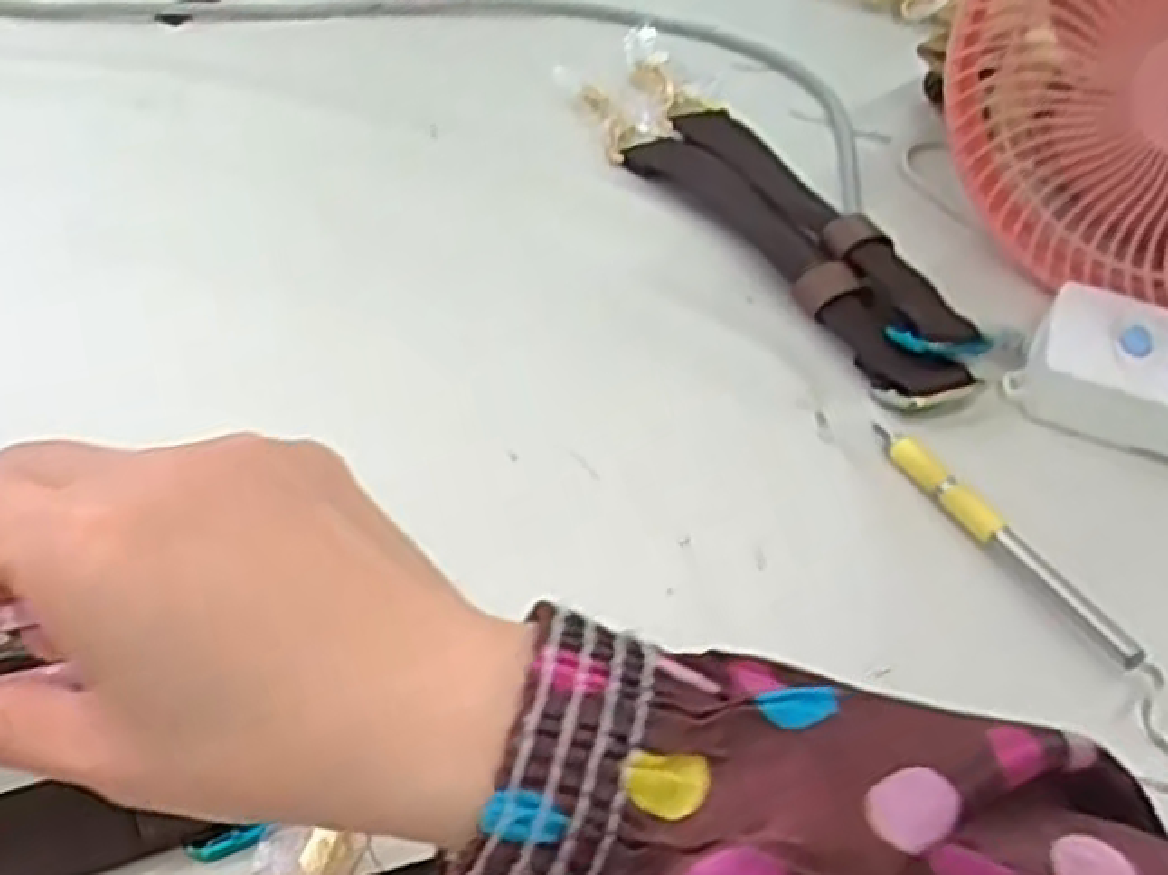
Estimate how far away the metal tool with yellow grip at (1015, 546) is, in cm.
45.4
